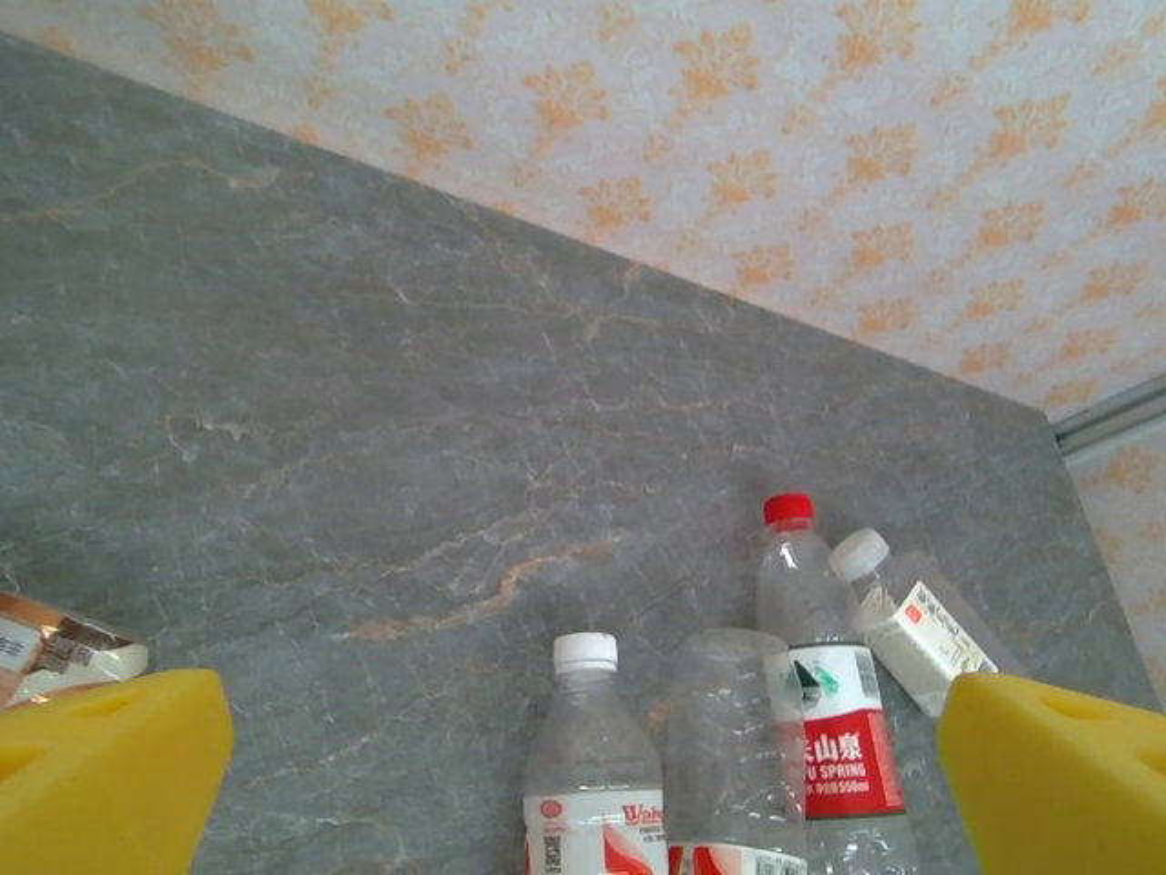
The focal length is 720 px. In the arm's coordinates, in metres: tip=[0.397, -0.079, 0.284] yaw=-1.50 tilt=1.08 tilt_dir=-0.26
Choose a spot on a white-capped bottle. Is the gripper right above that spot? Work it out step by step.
White-capped bottle: at (593, 784)
Going straight down, the gripper lands at: (262, 811)
Error right in the picture: about 0.125 m
Error up in the picture: about 0.010 m
Picture right, in the arm's axes = (cos(yaw), sin(yaw)) = (cos(-1.50), sin(-1.50)) = (0.071, -0.997)
Picture up, in the arm's axes = (-sin(yaw), cos(yaw)) = (0.997, 0.071)
Move = error right * picture right + error up * picture up = 0.125 * (0.071, -0.997) + 0.010 * (0.997, 0.071) = (0.019, -0.124) m
New position = tip + move = (0.397, -0.079) + (0.019, -0.124) = (0.416, -0.203) m
Length of the move = sqrt(0.019^2 + (-0.124)^2) = 0.125 m
Lined up (within 0.02 m)? 0.125 >= 0.02, so no
